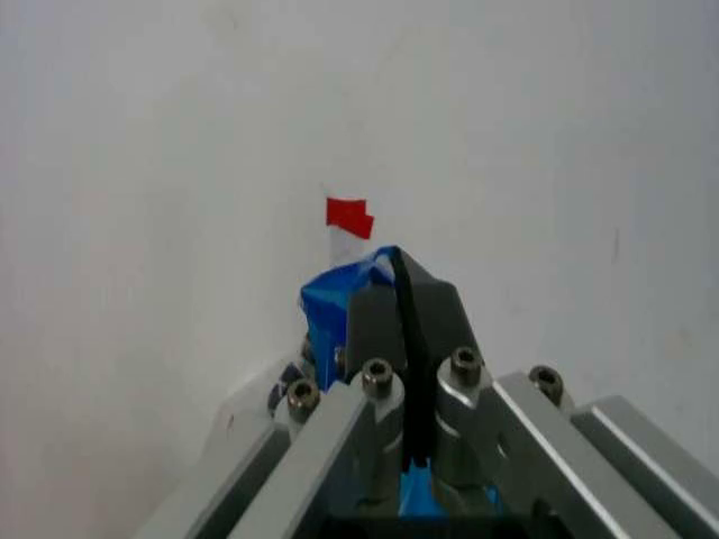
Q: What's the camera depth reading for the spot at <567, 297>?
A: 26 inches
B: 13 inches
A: B: 13 inches
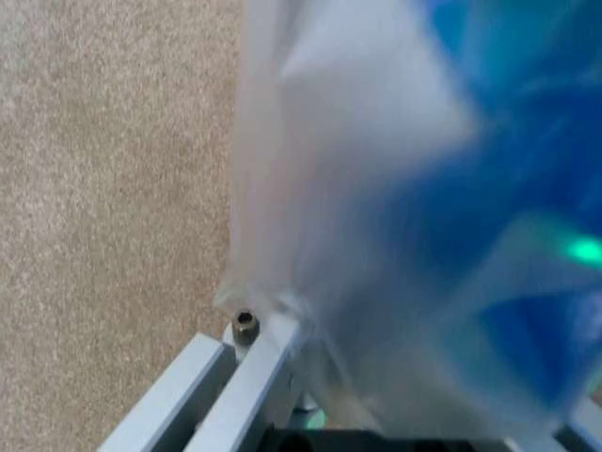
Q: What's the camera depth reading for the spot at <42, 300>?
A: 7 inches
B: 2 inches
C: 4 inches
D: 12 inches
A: D: 12 inches
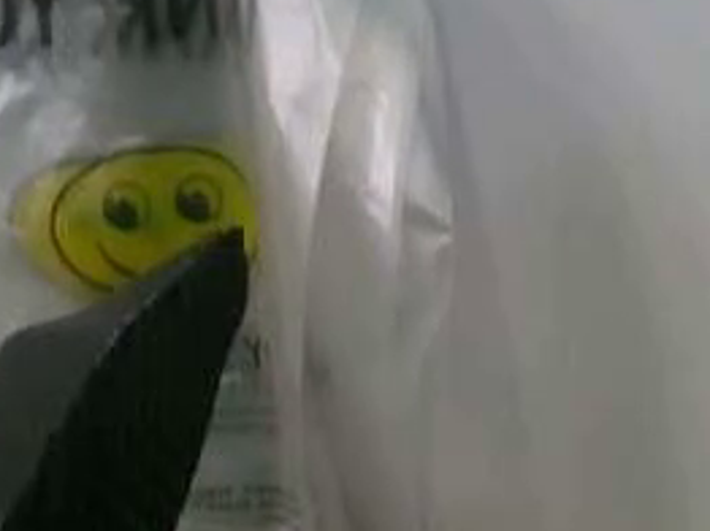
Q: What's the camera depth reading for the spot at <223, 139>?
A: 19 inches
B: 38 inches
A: A: 19 inches
